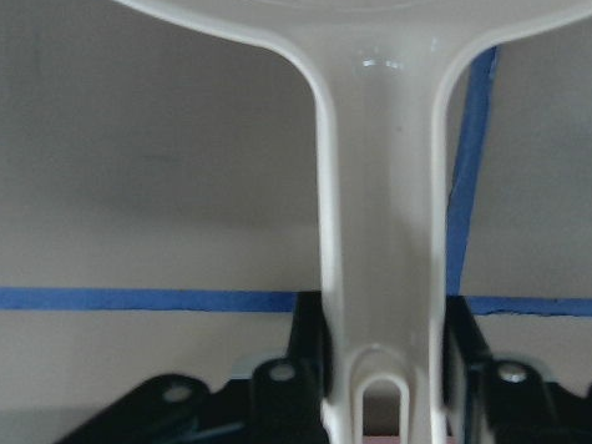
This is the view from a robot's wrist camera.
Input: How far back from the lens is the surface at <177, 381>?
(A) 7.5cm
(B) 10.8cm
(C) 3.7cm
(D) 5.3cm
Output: (B)
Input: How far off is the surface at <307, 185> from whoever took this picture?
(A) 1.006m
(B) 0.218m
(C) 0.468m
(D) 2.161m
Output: (B)
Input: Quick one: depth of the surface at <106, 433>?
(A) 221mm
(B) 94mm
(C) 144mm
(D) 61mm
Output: (B)
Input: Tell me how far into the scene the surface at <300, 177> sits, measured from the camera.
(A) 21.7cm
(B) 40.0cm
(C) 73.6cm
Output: (A)
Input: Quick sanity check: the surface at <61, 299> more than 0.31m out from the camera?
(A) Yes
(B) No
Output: (B)
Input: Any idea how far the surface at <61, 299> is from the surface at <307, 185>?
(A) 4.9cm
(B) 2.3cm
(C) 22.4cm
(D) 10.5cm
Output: (D)
